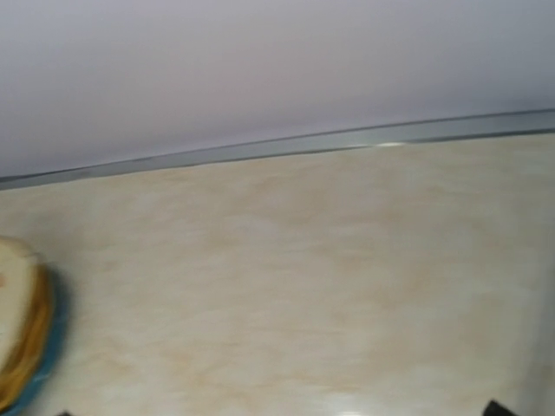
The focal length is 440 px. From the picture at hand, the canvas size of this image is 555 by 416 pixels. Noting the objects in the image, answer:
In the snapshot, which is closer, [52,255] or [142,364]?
[142,364]

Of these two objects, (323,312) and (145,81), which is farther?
(145,81)

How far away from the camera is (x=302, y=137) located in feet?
1.473

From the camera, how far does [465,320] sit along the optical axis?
287 millimetres

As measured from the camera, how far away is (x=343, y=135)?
1.384ft

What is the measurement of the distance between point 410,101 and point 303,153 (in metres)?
0.114

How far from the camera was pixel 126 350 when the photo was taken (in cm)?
37.2

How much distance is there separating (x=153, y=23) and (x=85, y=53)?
8.9 centimetres

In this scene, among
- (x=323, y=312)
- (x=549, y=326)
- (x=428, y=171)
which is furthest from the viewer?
(x=428, y=171)

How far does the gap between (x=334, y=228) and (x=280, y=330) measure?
0.314 feet

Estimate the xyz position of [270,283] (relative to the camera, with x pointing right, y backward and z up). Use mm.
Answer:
(-2, -359, -62)

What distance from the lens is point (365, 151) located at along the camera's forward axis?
398 millimetres

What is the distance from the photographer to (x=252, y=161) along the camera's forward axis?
0.443 m

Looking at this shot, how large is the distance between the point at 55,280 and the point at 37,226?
0.342ft

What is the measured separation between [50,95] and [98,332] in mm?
271

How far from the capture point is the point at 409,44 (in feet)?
1.130

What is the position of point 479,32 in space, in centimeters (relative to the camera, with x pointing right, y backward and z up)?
(16.5, -32.0, 14.1)

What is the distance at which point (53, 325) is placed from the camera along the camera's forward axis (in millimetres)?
386

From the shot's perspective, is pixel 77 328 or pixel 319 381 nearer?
pixel 319 381

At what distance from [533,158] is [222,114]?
0.301m

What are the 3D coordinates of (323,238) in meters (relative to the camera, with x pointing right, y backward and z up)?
(0.041, -0.365, -0.025)

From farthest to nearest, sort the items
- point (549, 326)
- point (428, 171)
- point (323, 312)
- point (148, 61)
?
point (148, 61) → point (428, 171) → point (323, 312) → point (549, 326)

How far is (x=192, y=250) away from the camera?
0.407m
